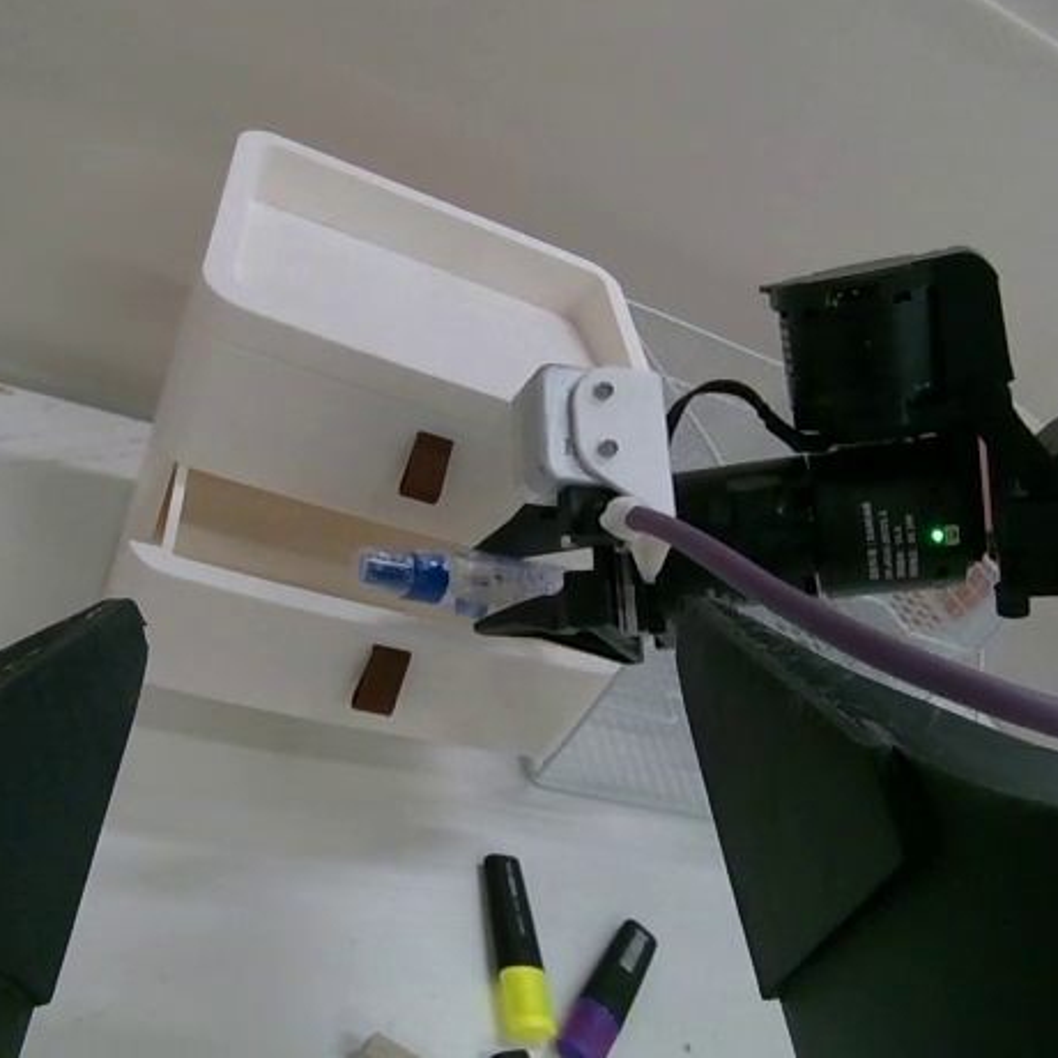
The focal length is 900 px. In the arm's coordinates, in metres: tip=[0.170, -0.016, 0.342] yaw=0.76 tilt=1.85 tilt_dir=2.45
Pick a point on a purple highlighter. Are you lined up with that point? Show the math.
Purple highlighter: at (594, 1024)
Going straight down, the gripper lands: below the picture
Error right in the picture ≈ 0.236 m
Error up in the picture ≈ 0.132 m
Picture right, in the arm's axes = (cos(yaw), sin(yaw)) = (cos(0.76), sin(0.76)) = (0.725, 0.689)
Picture up, in the arm's axes = (-sin(yaw), cos(yaw)) = (-0.689, 0.725)
Move = error right * picture right + error up * picture up = 0.236 * (0.725, 0.689) + 0.132 * (-0.689, 0.725) = (0.080, 0.258) m
Goal = tip + move = (0.170, -0.016) + (0.080, 0.258) = (0.250, 0.242) m
Length of the move = sqrt(0.080^2 + 0.258^2) = 0.270 m
Lined up (within 0.02 m)? 0.270 >= 0.02, so no
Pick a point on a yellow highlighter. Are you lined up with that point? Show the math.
Yellow highlighter: at (527, 1010)
Going straight down, the gripper lands: below the picture
Error right in the picture ≈ 0.198 m
Error up in the picture ≈ 0.133 m
Picture right, in the arm's axes = (cos(yaw), sin(yaw)) = (cos(0.76), sin(0.76)) = (0.725, 0.689)
Picture up, in the arm's axes = (-sin(yaw), cos(yaw)) = (-0.689, 0.725)
Move = error right * picture right + error up * picture up = 0.198 * (0.725, 0.689) + 0.133 * (-0.689, 0.725) = (0.052, 0.233) m
Goal = tip + move = (0.170, -0.016) + (0.052, 0.233) = (0.222, 0.217) m
Length of the move = sqrt(0.052^2 + 0.233^2) = 0.239 m
Lined up (within 0.02 m)? 0.239 >= 0.02, so no
